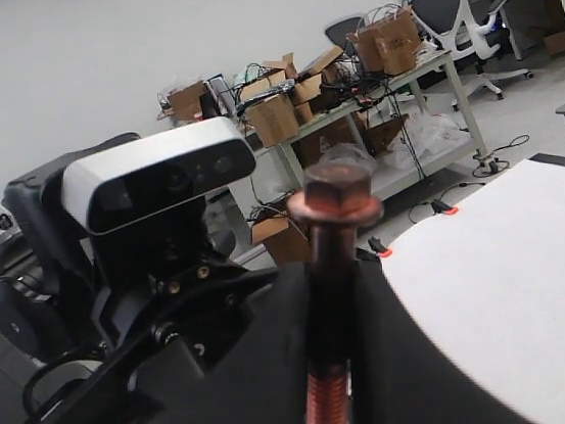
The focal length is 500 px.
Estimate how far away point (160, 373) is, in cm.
16.0
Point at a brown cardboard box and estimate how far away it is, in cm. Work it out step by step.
Position in the image: (273, 120)
Edges: (264, 100), (284, 140)
Size in the image = √((284 - 264)² + (140 - 100)²) = 45 px
True size ≈ 19.6 cm
Distance = focal length × true size / size in the image = 500 × 19.6 / 45 = 217.8 cm
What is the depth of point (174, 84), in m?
3.565
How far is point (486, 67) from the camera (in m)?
3.908
